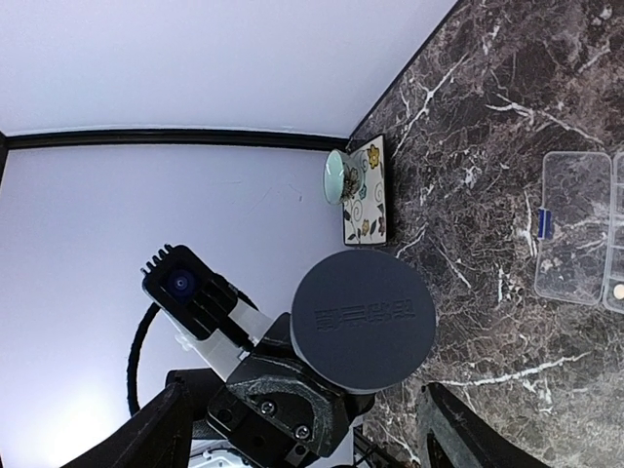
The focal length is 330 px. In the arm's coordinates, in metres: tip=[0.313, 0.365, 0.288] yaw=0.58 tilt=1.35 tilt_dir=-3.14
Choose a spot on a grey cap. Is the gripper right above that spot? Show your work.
Grey cap: at (363, 321)
Spot straight below the gripper: (352, 398)
Gap right in the picture ≈ -0.006 m, after correcting for the viewing angle (in raw pixels, the point is right of the landing spot)
Gap up in the picture ≈ 0.024 m
Picture right, in the arm's axes = (cos(yaw), sin(yaw)) = (cos(0.58), sin(0.58)) = (0.836, 0.548)
Picture up, in the arm's axes = (-sin(yaw), cos(yaw)) = (-0.548, 0.836)
Move = gap right · picture right + gap up · picture up = -0.006 · (0.836, 0.548) + 0.024 · (-0.548, 0.836) = (-0.018, 0.017) m
New position = tip + move = (0.313, 0.365) + (-0.018, 0.017) = (0.295, 0.382) m
Length of the move = √((-0.018)² + 0.017²) = 0.025 m
Lined up (within 0.02 m)? 0.025 ≥ 0.02, so no
